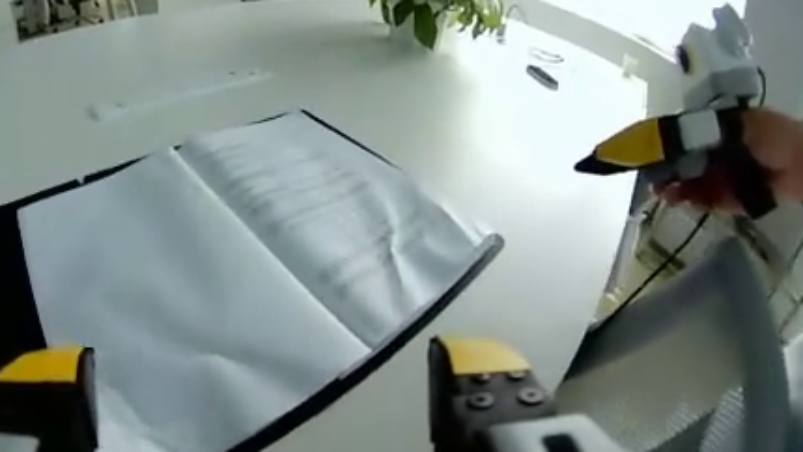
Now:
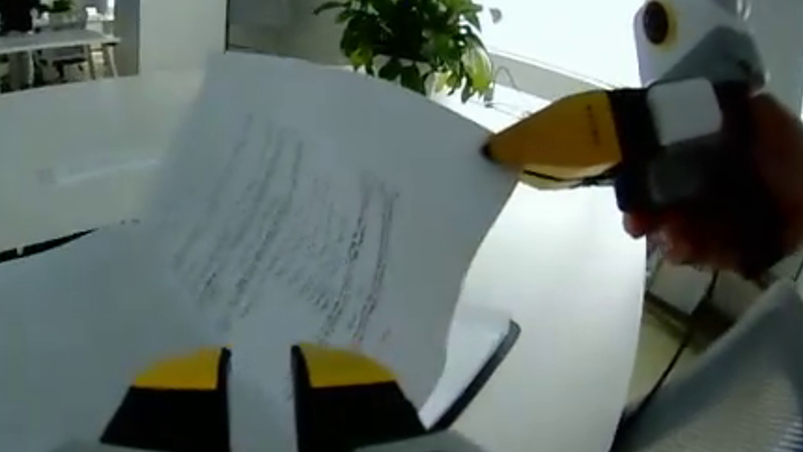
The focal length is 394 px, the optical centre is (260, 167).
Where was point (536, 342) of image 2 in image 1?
[520, 255]
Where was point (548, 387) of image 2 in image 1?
[525, 295]
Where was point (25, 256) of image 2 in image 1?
[86, 184]
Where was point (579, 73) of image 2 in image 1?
[592, 15]
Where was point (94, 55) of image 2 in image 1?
out of view
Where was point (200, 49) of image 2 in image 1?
out of view
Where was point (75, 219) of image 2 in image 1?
[127, 149]
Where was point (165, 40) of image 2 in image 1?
out of view
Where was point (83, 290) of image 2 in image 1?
[143, 206]
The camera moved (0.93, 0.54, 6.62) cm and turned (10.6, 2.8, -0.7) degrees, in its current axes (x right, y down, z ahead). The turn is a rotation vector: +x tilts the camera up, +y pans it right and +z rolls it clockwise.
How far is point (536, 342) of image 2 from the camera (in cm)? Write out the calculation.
Same point in image 1: (520, 255)
Lens distortion: too large to triangulate
Estimated depth ≈ 23.4 cm
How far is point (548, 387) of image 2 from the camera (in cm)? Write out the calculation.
Same point in image 1: (525, 295)
Lens distortion: too large to triangulate
Estimated depth ≈ 19.2 cm
